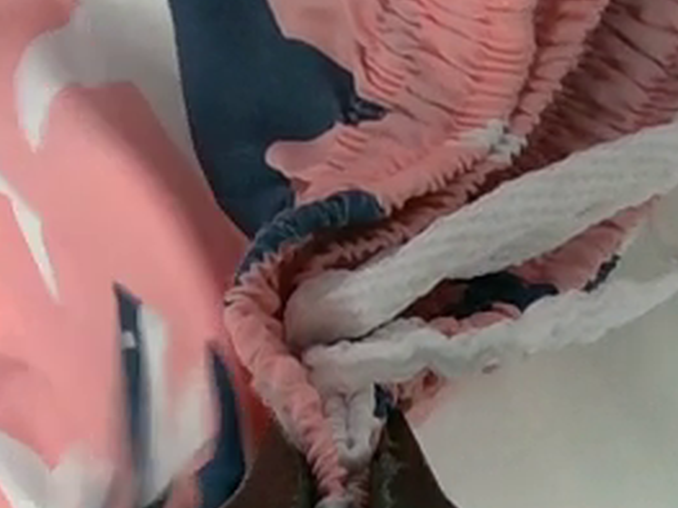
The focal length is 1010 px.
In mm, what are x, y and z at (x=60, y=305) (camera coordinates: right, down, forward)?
(-73, 14, 260)

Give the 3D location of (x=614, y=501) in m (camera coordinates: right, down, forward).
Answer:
(0.063, 0.057, 0.223)

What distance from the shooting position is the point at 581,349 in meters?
0.216

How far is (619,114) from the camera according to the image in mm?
177

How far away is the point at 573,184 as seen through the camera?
151mm

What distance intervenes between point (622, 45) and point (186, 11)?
94mm

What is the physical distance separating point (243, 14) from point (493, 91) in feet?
0.231

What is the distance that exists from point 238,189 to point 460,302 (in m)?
0.081

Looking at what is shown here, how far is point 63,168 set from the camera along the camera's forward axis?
24.3 centimetres

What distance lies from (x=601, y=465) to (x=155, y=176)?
0.119 meters

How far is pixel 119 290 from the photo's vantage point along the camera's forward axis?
0.238 metres

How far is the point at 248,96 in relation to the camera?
21.6cm

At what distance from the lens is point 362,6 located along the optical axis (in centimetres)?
18.6

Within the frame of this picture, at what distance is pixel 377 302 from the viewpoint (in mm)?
147

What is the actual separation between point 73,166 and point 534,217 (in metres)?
0.130

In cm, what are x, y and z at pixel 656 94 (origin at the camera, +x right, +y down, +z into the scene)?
(5.5, -2.7, 17.5)

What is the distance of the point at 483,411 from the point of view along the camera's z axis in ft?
0.783
